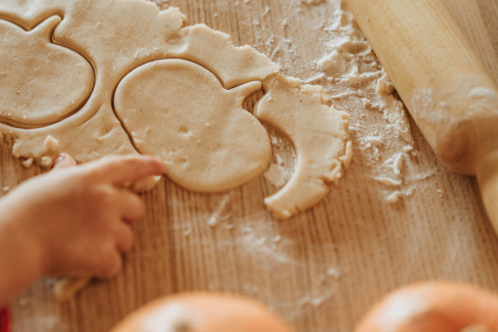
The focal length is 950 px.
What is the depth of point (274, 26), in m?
0.546
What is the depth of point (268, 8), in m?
0.555
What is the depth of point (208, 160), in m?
0.482
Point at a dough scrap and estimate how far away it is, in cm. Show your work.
Position in the image: (307, 141)
Opposite edges: (298, 80), (312, 205)
Size in the image = √((312 − 298)² + (205 − 80)²) = 126 px
Actual size ≈ 6.5 cm
Distance = focal length × actual size / size in the image = 950 × 6.5 / 126 = 49.0 cm
